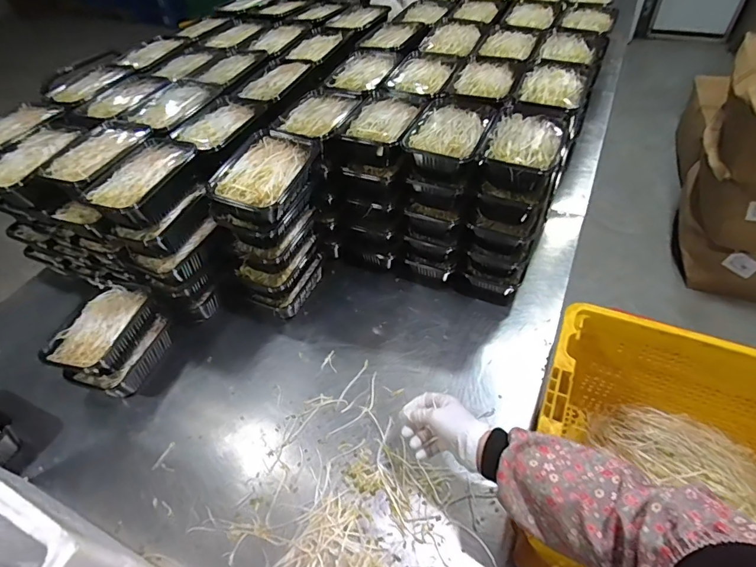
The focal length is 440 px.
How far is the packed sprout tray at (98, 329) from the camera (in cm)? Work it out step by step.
Edge pixels: (143, 292), (70, 368)
Physical size ≈ 18.5 cm
Size in the image = √((143 - 70)² + (368 - 292)²) = 105 px
Distance = focal length · physical size / size in the image = 440 · 18.5 / 105 = 77.5 cm
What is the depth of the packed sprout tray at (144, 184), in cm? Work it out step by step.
Edge pixels: (104, 215), (194, 147)
Physical size ≈ 19.1 cm
Size in the image = √((194 - 104)² + (215 - 147)²) = 113 px
Distance = focal length · physical size / size in the image = 440 · 19.1 / 113 = 74.4 cm
